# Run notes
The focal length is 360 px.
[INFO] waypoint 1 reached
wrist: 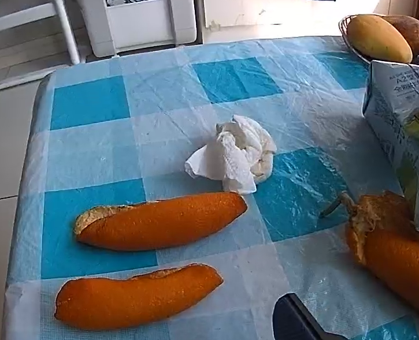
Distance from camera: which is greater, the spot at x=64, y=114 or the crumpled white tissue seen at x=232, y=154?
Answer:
the spot at x=64, y=114
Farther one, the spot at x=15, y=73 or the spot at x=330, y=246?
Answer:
the spot at x=15, y=73
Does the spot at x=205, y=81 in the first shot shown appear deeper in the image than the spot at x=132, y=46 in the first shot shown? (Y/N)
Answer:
N
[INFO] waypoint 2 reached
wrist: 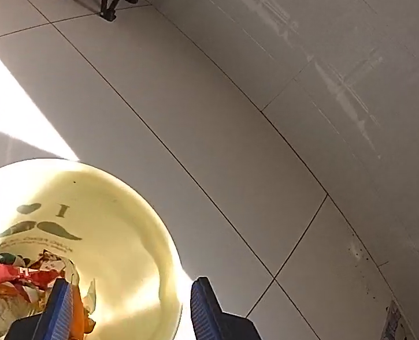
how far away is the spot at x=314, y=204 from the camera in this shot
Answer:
37.2 in
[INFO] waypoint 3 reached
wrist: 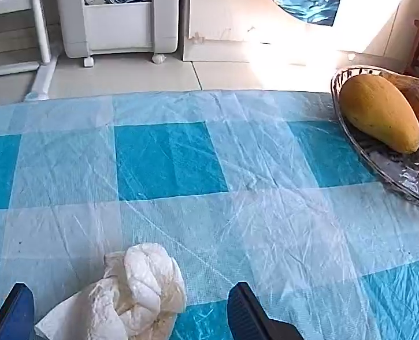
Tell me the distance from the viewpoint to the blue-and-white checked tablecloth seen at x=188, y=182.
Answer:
7.1 in
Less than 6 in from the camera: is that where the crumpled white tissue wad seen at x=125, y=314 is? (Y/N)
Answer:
Y
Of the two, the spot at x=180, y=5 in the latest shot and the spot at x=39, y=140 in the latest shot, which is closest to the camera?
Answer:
the spot at x=39, y=140 in the latest shot
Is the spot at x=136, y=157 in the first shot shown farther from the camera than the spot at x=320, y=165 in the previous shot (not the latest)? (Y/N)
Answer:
N
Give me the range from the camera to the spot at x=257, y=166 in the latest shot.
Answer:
7.7 in
